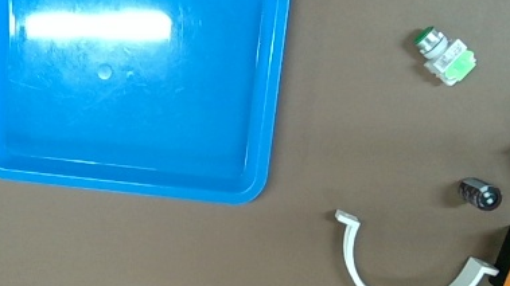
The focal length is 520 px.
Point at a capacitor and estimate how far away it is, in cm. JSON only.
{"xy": [482, 195], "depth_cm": 56.2}
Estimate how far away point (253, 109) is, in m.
0.592
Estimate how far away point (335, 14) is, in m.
0.577
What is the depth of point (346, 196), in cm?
61.4
